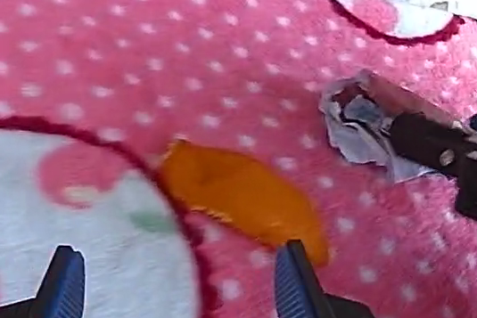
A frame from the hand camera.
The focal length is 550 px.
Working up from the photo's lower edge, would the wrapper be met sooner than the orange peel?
No
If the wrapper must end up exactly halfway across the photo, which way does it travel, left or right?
Left
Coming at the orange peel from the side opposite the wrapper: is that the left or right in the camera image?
Left
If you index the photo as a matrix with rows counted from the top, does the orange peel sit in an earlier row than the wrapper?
No
